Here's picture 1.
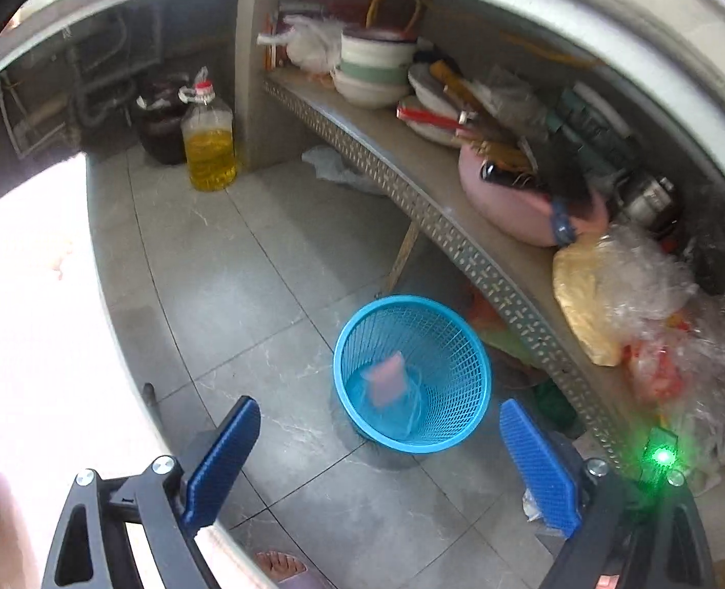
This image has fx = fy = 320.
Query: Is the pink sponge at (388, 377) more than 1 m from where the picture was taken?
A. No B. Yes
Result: A
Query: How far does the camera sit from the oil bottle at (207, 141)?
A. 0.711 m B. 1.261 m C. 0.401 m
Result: A
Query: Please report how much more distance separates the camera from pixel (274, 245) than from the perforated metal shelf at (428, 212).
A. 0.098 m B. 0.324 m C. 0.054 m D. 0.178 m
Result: B
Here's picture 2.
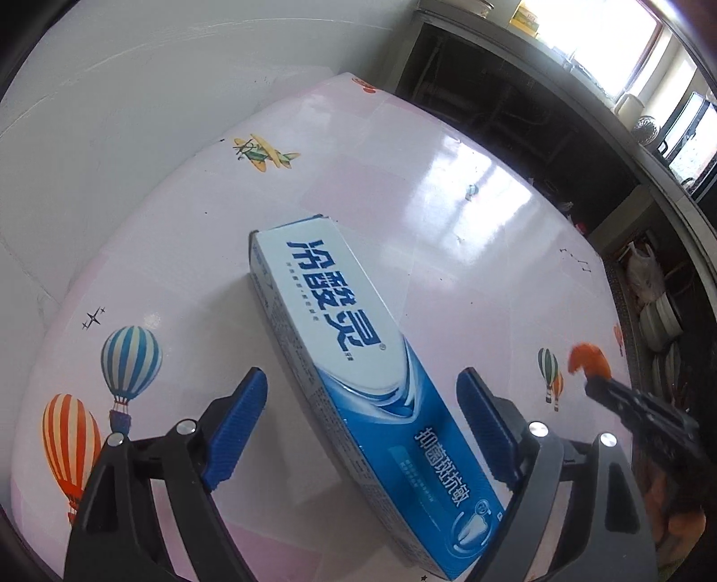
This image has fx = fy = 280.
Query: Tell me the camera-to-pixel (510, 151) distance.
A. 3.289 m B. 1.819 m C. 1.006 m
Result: C
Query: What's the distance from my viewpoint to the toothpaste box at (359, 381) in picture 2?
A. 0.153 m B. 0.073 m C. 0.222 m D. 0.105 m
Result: D
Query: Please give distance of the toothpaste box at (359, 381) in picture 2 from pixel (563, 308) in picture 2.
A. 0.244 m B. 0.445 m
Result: A
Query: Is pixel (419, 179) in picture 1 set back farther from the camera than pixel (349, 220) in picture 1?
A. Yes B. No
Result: B
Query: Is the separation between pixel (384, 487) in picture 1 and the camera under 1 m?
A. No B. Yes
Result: B
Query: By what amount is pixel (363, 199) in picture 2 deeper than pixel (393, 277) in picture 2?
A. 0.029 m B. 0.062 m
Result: A
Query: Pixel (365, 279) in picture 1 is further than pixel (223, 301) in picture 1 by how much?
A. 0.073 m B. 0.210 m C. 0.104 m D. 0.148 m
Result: C
